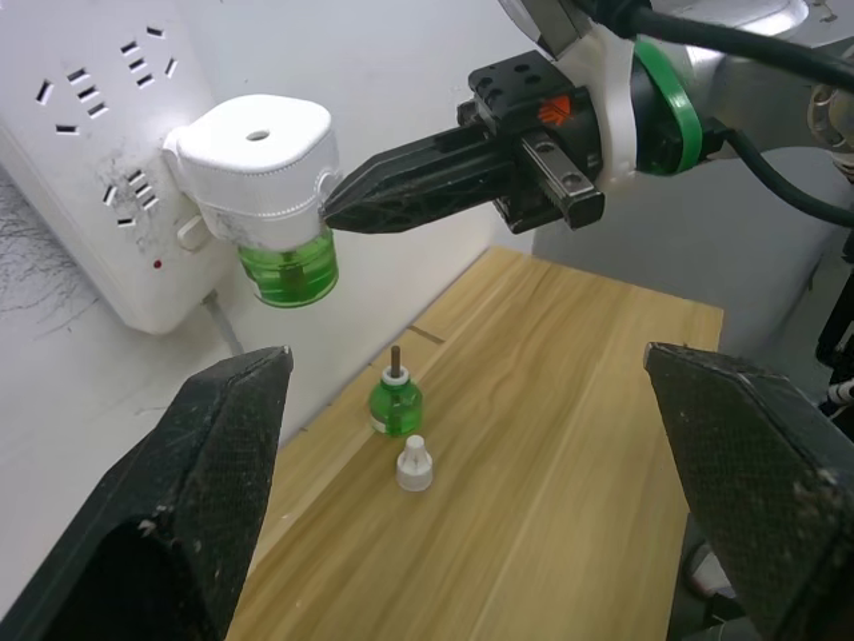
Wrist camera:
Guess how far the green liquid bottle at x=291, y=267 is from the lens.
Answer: ~227 millimeters.
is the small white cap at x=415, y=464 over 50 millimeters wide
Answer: No.
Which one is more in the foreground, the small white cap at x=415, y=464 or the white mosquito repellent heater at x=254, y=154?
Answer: The white mosquito repellent heater.
